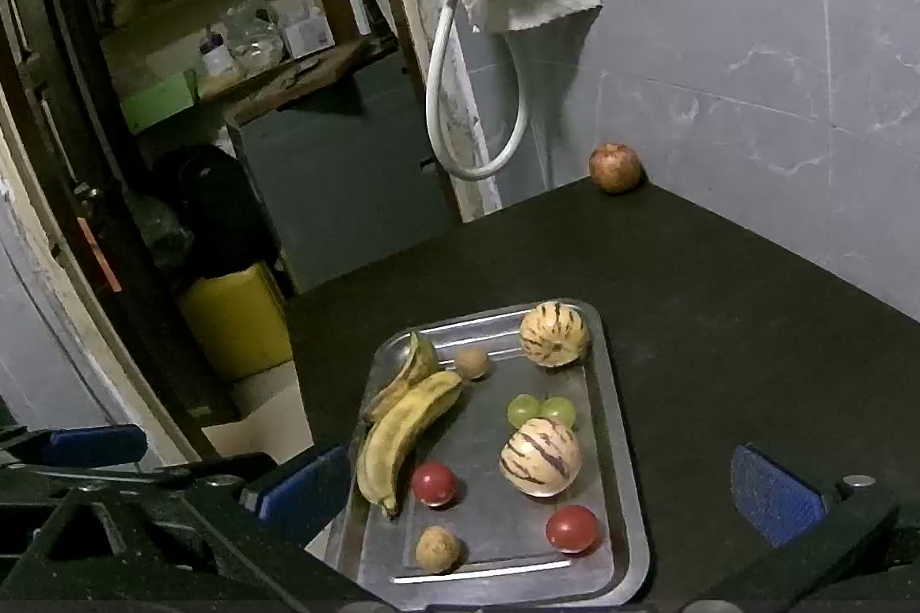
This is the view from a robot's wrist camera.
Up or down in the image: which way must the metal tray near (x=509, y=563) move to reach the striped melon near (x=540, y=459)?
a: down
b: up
b
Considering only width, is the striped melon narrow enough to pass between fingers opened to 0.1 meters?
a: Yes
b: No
a
